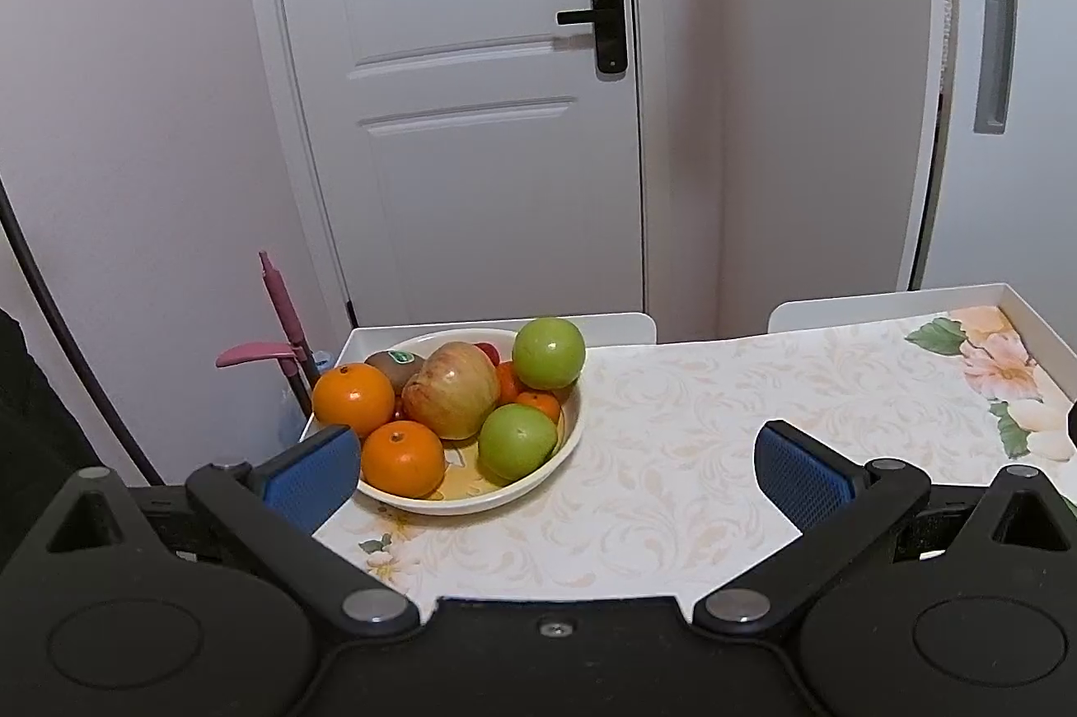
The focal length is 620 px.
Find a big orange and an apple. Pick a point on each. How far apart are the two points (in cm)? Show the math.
Big orange: pixel (402, 459), depth ~ 38.5 cm
Apple: pixel (452, 393), depth ~ 41.4 cm
Difference in the image plane ~ 5.0 cm
Depth difference = 41.4 - 38.5 = 2.9 cm
Total distance = sqrt(difference in the image plane**2 + depth difference**2) = sqrt(5.0**2 + 2.9**2) = 5.8 cm
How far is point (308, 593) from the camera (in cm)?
6.2
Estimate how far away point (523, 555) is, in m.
0.366
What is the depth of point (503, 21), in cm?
119.7
